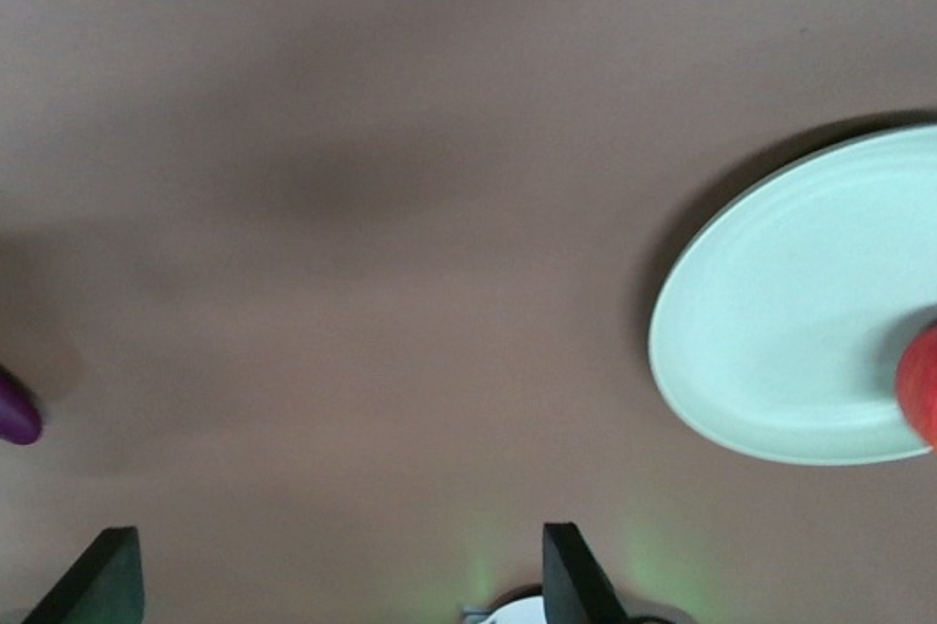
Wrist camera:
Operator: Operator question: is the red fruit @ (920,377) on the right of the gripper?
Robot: Yep.
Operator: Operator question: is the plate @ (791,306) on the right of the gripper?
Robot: Yep.
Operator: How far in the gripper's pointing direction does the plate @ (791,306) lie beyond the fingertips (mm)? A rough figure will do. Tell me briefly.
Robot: Close to 211 mm.
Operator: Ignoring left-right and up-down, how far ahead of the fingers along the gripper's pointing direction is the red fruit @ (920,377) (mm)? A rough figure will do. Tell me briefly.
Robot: Around 178 mm to go.
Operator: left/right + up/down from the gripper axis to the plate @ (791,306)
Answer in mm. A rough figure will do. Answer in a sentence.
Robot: You'd move 236 mm right and 25 mm up.
